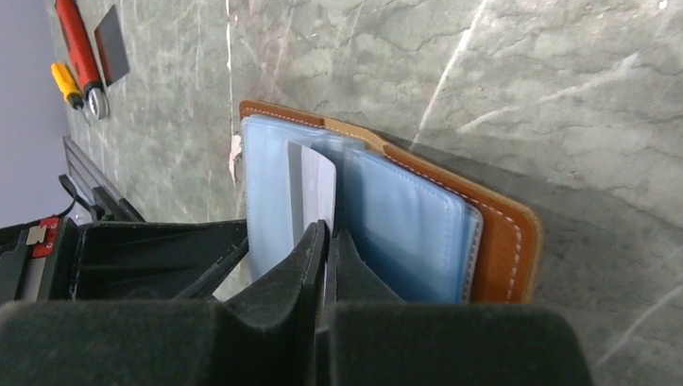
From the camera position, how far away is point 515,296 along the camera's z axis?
0.106 m

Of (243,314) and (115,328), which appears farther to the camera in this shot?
(243,314)

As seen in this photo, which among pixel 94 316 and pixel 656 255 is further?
pixel 656 255

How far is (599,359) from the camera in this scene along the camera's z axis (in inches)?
4.11

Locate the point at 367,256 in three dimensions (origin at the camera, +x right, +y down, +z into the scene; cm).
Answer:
(0.9, 2.2, 14.2)

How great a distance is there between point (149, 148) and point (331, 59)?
9.58 inches

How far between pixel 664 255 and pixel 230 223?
184 mm

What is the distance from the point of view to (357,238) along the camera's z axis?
0.474ft

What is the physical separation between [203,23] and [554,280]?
0.209 meters

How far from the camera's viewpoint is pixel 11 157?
1.976 ft

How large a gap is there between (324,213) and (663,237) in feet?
0.324

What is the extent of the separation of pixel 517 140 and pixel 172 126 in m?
0.250

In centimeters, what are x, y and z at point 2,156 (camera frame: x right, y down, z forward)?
(-49.4, -5.4, 59.3)

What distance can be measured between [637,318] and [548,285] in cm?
2.1

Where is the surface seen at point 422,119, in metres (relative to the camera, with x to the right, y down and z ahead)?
(0.025, -0.023, 0.128)

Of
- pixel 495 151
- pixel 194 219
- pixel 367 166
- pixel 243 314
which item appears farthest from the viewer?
pixel 194 219

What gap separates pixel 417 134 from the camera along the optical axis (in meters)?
0.131

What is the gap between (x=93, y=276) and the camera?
18.7 cm

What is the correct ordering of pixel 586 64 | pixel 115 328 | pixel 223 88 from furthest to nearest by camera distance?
1. pixel 223 88
2. pixel 586 64
3. pixel 115 328

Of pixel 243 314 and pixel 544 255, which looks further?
pixel 544 255

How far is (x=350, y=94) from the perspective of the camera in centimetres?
15.0

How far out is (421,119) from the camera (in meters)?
0.128

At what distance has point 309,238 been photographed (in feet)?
0.414
